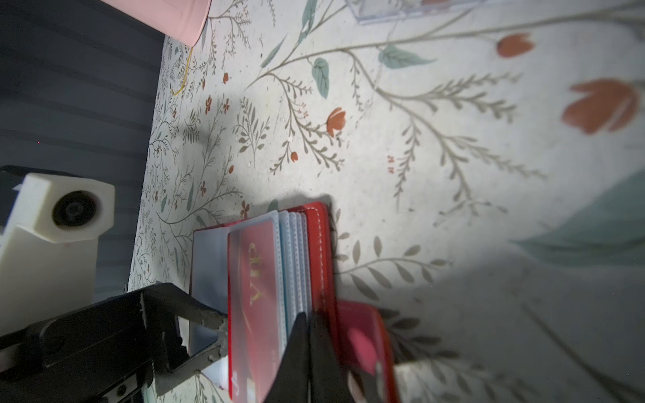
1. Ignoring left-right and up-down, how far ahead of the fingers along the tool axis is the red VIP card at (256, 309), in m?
0.007
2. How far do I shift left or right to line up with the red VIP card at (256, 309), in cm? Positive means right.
-2.6
